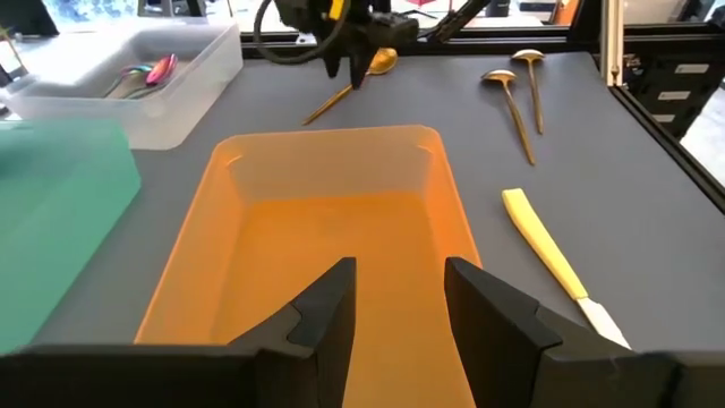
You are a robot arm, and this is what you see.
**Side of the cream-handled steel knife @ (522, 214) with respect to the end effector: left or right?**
right

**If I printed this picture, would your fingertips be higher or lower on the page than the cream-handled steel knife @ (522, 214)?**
lower

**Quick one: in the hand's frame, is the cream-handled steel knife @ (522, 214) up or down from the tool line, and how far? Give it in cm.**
5.7 down

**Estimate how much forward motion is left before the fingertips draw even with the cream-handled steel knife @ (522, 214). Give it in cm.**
19.5

